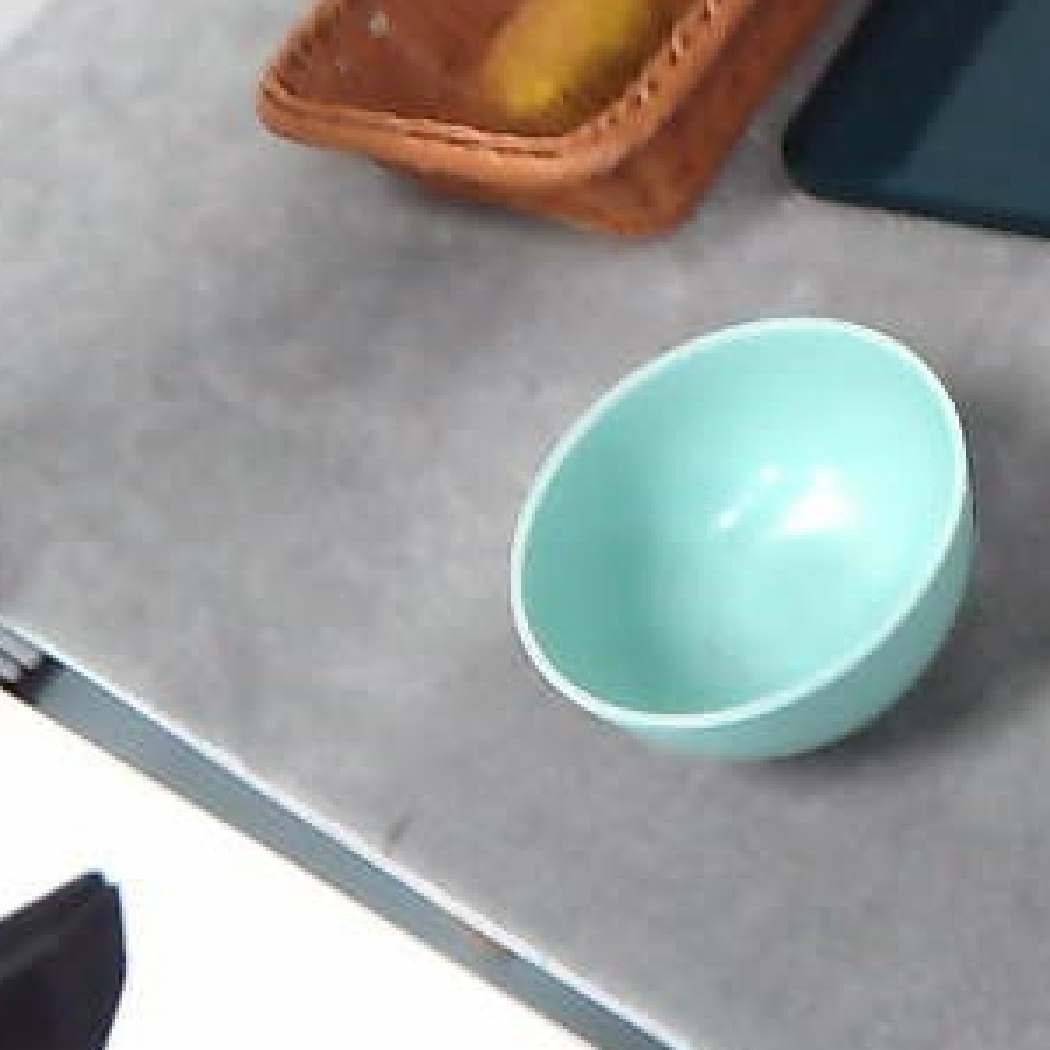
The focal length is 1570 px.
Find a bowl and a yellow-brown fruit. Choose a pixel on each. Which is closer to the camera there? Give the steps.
Bowl: at (750, 530), depth ≈ 43.8 cm
Yellow-brown fruit: at (572, 40), depth ≈ 53.0 cm
Compare the depths: 43.8 < 53.0
Answer: bowl
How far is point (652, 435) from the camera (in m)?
0.423
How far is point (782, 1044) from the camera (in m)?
0.363
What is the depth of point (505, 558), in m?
0.487
